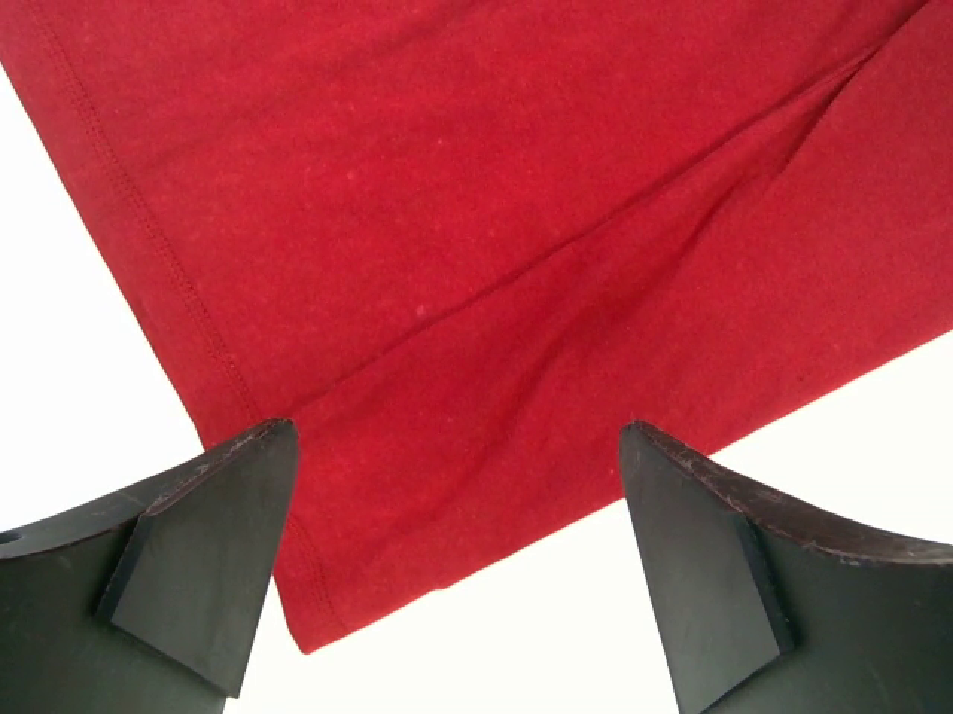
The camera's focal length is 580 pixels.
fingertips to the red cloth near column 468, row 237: 13.5 centimetres.
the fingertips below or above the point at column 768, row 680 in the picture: Above.
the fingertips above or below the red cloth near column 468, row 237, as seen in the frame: Below.
